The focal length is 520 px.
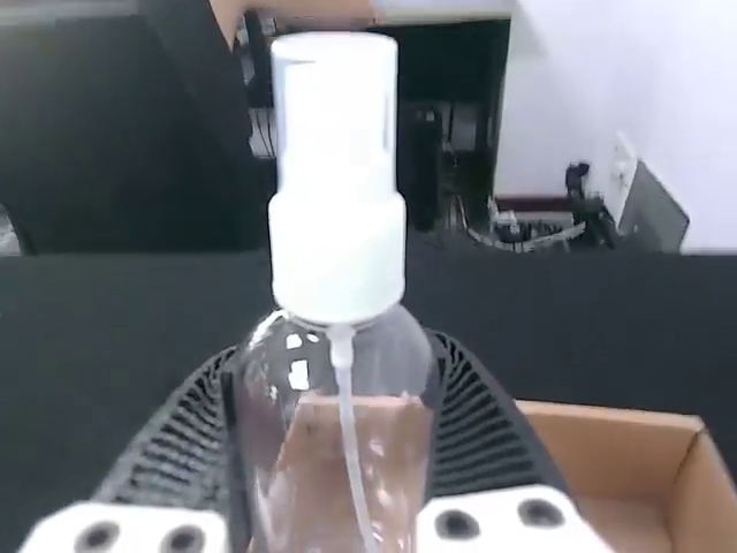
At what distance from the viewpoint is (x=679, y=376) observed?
0.877ft

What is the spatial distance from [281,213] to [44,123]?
0.54m

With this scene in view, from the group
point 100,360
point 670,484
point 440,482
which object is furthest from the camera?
point 100,360

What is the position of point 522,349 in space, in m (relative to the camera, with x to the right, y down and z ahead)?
(0.089, 0.045, 0.290)

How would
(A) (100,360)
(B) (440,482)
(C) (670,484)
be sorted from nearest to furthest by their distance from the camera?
(B) (440,482)
(C) (670,484)
(A) (100,360)

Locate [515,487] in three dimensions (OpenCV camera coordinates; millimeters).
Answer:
(25, 36, 85)

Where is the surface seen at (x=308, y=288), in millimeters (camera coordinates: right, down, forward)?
(-10, 4, 97)

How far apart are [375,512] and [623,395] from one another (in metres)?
0.20

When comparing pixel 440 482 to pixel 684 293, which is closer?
pixel 440 482

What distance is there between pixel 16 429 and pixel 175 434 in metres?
0.23

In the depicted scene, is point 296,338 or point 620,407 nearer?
point 296,338

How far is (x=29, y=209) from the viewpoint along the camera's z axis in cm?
60.7

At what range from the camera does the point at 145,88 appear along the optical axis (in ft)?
1.59

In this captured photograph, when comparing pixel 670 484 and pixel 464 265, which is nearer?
pixel 670 484

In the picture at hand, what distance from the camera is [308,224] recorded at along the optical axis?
9.2 centimetres

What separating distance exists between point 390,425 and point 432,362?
0.02 metres

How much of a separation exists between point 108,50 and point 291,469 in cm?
47.6

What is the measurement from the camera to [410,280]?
0.34 meters

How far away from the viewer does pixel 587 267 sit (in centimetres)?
33.5

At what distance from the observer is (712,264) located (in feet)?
1.08

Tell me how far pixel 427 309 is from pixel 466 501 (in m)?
0.24

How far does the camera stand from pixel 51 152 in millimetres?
549

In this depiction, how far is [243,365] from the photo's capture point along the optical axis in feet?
0.37
